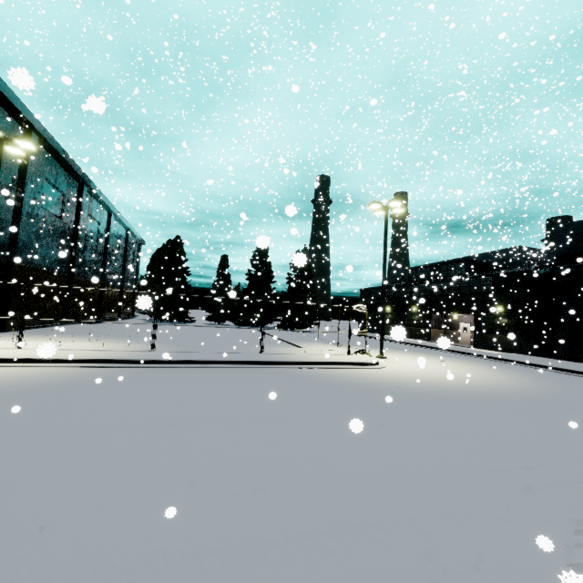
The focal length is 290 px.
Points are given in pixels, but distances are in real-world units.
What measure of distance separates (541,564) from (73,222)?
39497 mm

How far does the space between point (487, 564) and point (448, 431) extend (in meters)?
4.20

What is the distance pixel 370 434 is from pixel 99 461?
5192mm

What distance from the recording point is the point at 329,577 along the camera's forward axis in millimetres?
2883

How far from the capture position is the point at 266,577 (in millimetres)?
2826

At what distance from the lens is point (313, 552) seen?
3.17 m

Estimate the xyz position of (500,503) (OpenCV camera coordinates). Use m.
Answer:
(3.06, 3.10, 4.26)

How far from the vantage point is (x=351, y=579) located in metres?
2.87

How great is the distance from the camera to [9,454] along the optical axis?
189 inches

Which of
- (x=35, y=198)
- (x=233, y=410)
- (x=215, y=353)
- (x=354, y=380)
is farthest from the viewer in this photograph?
(x=35, y=198)

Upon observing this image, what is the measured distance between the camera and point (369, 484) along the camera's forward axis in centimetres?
455

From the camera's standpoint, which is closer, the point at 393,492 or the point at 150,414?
the point at 393,492

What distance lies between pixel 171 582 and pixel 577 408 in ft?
42.1

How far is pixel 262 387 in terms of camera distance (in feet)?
32.9

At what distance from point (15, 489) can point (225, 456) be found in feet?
9.32

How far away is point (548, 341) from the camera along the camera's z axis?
25.5m

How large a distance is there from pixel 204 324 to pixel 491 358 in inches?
1423

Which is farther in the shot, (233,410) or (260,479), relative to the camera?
(233,410)

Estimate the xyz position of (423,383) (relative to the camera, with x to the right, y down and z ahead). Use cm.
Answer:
(549, 385, 1215)

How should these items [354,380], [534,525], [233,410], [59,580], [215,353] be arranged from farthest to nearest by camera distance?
1. [215,353]
2. [354,380]
3. [233,410]
4. [534,525]
5. [59,580]

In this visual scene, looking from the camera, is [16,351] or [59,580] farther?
[16,351]

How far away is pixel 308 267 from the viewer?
4334cm

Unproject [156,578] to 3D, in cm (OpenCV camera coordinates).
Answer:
(-128, 271, 275)
